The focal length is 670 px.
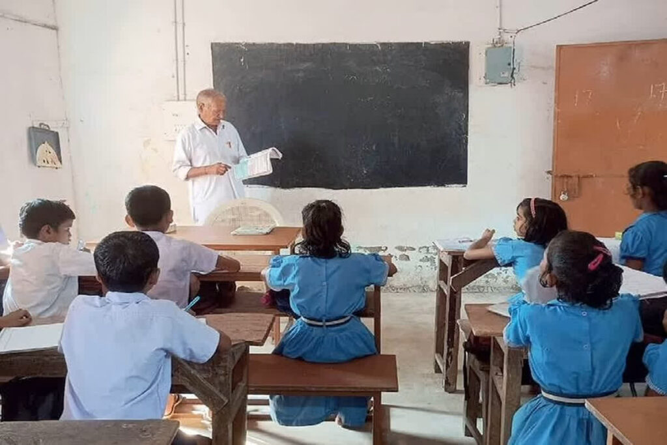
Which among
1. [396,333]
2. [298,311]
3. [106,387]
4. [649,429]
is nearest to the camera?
[649,429]

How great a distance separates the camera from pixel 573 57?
15.3 feet

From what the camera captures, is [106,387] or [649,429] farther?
[106,387]

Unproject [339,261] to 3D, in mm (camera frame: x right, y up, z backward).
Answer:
(21, -146, -2482)

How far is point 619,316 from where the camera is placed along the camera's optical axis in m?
1.83

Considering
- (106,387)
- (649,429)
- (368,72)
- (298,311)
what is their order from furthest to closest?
1. (368,72)
2. (298,311)
3. (106,387)
4. (649,429)

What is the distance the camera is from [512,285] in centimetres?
534

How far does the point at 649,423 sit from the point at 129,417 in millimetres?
1202

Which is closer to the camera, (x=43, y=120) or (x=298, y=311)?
(x=298, y=311)

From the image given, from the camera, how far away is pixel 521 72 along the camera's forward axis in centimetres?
499

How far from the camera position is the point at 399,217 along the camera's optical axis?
524 cm

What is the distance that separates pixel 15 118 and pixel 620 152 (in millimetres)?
4159

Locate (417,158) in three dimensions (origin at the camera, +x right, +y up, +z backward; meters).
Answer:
(0.64, 0.49, -5.10)

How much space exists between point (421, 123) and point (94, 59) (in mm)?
2539

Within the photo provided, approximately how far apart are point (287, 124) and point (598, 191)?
233 cm

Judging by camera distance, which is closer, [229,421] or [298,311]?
[229,421]

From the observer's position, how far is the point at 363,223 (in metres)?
5.26

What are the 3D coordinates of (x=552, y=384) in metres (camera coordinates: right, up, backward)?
(0.61, -0.45, -1.86)

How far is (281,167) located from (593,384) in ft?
11.8

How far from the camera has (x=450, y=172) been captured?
202 inches

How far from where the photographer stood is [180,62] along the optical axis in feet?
16.6

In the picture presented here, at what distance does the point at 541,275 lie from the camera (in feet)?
6.56

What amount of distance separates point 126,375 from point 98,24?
410 centimetres
